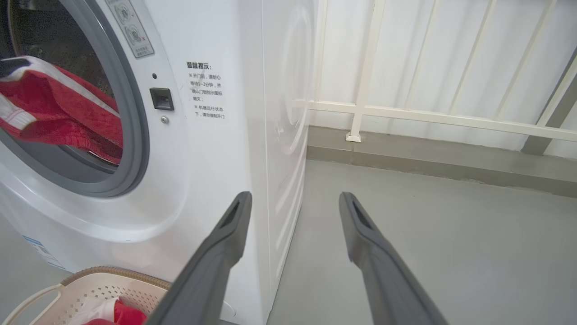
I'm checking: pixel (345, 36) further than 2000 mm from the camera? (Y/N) N.
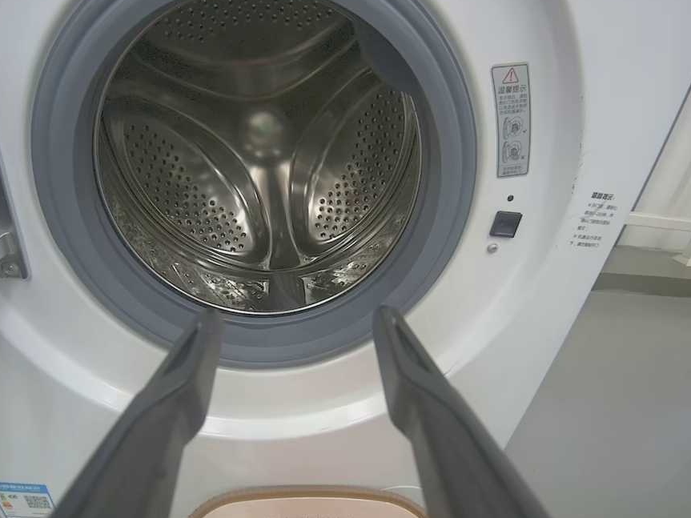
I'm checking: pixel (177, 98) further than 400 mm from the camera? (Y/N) Y.
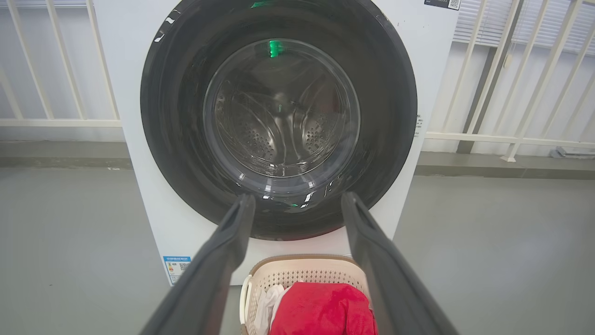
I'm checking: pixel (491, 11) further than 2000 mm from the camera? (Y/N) N.
